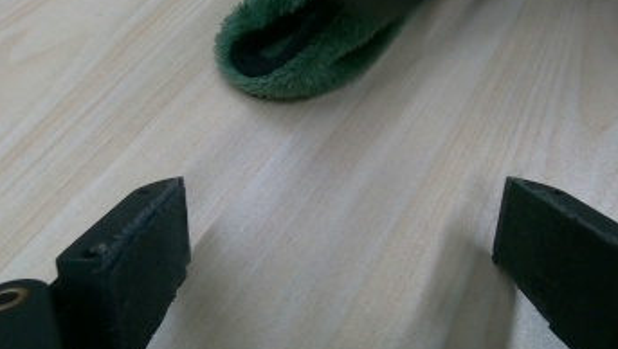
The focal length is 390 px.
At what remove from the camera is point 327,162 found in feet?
0.387

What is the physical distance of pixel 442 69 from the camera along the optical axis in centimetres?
13.3

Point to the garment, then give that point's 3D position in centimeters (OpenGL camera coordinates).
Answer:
(303, 44), at (-0.2, 4.0, -12.0)

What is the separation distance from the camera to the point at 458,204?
111mm

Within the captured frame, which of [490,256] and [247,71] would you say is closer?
[490,256]

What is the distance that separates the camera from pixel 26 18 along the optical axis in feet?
0.494

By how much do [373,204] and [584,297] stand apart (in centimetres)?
5.5

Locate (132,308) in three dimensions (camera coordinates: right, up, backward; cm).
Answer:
(-2.9, -2.2, -6.5)

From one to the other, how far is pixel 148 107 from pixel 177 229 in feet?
0.201

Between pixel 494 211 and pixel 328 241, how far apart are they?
48 millimetres

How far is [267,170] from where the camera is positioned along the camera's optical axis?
117 mm

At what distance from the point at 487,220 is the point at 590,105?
5.6 cm

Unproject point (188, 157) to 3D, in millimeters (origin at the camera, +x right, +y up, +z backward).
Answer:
(-37, 5, -120)

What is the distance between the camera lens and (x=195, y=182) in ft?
0.381

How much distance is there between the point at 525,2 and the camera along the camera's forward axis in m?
0.147

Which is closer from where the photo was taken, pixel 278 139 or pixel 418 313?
pixel 418 313

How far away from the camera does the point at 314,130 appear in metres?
0.123
